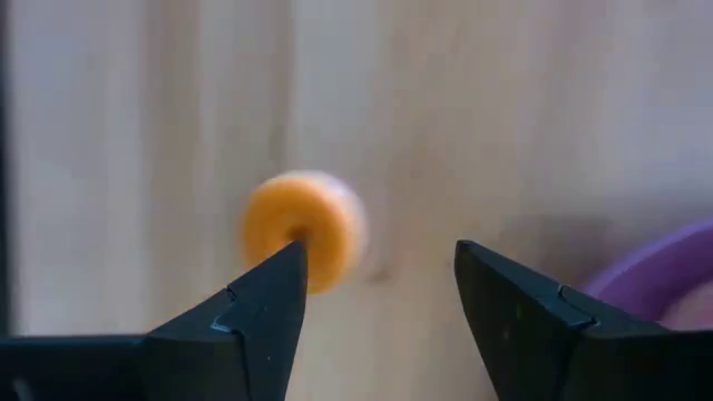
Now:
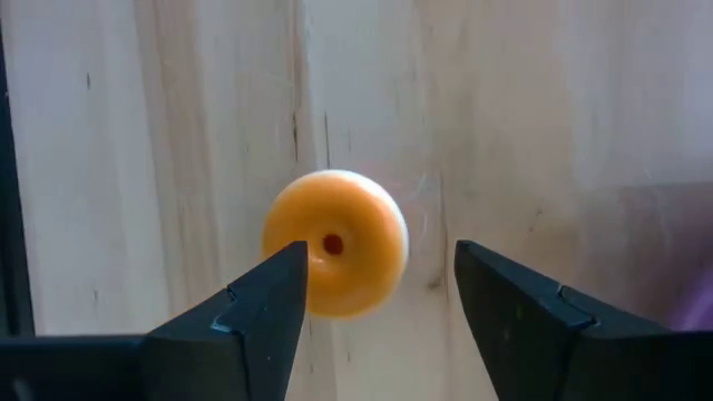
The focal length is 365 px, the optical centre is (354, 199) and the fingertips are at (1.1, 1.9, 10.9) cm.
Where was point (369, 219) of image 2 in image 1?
[336, 216]
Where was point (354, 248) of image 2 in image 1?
[320, 242]
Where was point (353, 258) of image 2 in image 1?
[317, 251]
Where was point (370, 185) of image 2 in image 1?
[339, 185]
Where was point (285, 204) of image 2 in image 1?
[263, 199]
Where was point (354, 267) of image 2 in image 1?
[317, 259]
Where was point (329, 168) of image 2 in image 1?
[304, 168]
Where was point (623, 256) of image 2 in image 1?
[537, 260]
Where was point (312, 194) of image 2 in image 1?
[288, 191]
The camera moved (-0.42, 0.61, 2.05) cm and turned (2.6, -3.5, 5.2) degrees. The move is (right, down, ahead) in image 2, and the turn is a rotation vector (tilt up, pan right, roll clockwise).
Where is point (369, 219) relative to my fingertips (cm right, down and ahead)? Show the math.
In image 1: (336, 216)
Lens distortion: small
Corrected for the turn = (336, 216) rotated by (-2.6, 3.5, -5.2) degrees = (361, 233)
Shift in y = 233 − 219 = 14 px
Pixels from centre = 233 − 199 = 34 px
Depth = (focal length × move down − pixels from centre × move ahead) / shift = (365 × 0.61 − 34 × 2.05) / 14 = (222.65 − 69.7) / 14 = 152.95 / 14 = 10.9 cm
Right of the camera = (x − centre x) × depth / focal length = (369 − 354) × 10.9 / 365 = 0.4 cm
Down from the camera = (y − centre y) × depth / focal length = (219 − 199) × 10.9 / 365 = 0.6 cm
From the fingertips = (right, down, depth) − fingertips = (0.4, 0.6, 10.9) − (1.1, 1.9, 10.9) = (-0.7, -1.3, 0.0) cm
Is that point where the fingertips would close? maybe
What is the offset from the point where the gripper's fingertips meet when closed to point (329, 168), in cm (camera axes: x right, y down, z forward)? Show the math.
In image 1: (304, 168)
Lens distortion: small
Corrected for the turn = (304, 168) rotated by (-2.6, 3.5, -5.2) degrees = (325, 188)
Shift in y = 188 − 168 = 20 px
Pixels from centre = 188 − 199 = -11 px
Depth = (focal length × move down − pixels from centre × move ahead) / shift = (365 × 0.61 − (-11) × 2.05) / 20 = (222.65 − (-22.55)) / 20 = 245.2 / 20 = 12.3 cm
Right of the camera = (x − centre x) × depth / focal length = (329 − 354) × 12.3 / 365 = -0.8 cm
Down from the camera = (y − centre y) × depth / focal length = (168 − 199) × 12.3 / 365 = -1.0 cm
From the fingertips = (right, down, depth) − fingertips = (-0.8, -1.0, 12.3) − (1.1, 1.9, 10.9) = (-1.9, -2.9, 1.4) cm
Is that point where the fingertips would close? no
